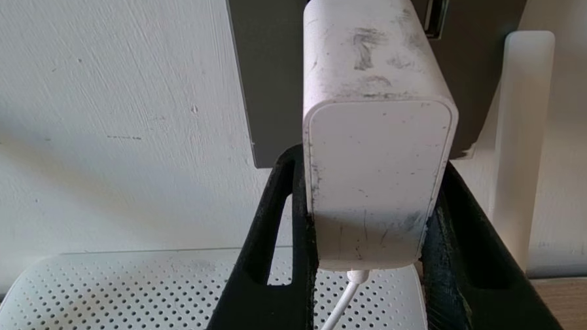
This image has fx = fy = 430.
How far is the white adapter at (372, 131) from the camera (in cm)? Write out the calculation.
Real span ≈ 3.1 cm
Edge pixels: (303, 131), (454, 131)
Span in the image = 454 - 303 = 151 px
Depth = focal length · real span / span in the image = 430 · 3.1 / 151 = 8.8 cm
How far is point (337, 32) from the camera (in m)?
0.098
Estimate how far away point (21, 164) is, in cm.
18.7
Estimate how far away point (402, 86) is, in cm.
8.4
